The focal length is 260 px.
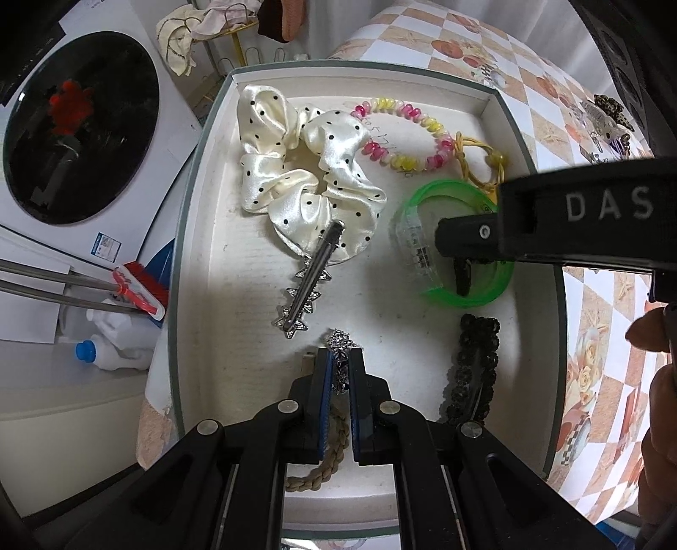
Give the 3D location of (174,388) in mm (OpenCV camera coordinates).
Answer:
(-80, 47, 100)

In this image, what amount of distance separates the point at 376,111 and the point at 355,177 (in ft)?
0.291

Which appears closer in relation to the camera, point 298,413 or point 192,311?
point 298,413

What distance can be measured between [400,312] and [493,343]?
6.1 centimetres

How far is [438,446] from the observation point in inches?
2.47

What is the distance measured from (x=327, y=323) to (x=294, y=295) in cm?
2.2

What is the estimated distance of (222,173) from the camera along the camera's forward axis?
149mm

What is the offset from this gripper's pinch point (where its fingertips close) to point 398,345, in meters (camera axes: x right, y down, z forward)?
(0.031, -0.005, 0.005)

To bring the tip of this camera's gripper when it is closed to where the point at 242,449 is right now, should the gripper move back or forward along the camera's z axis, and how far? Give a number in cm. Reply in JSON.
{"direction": "back", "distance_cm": 6.8}

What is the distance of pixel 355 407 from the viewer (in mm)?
81

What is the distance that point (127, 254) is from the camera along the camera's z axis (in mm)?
623

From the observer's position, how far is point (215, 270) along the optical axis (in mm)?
140

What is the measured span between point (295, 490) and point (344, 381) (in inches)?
3.10

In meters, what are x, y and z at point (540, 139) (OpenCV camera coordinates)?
(0.205, -0.154, 0.177)

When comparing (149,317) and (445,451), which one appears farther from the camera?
(149,317)

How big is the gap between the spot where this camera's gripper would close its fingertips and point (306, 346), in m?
0.019

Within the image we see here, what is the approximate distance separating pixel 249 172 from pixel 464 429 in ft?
0.467

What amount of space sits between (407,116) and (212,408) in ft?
0.769

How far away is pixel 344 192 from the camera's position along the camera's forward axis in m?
0.124

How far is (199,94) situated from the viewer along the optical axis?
0.810 meters

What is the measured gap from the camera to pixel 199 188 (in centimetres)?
12.3

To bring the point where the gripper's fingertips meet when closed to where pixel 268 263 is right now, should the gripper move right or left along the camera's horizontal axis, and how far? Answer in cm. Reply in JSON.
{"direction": "left", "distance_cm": 4.0}

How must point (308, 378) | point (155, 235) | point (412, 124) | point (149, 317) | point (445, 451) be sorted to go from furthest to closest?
point (155, 235)
point (149, 317)
point (412, 124)
point (308, 378)
point (445, 451)

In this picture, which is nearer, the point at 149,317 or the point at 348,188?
the point at 348,188

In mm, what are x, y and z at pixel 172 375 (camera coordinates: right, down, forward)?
(-80, 41, 101)

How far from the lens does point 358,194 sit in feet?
0.413

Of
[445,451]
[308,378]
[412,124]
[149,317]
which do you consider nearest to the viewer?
[445,451]
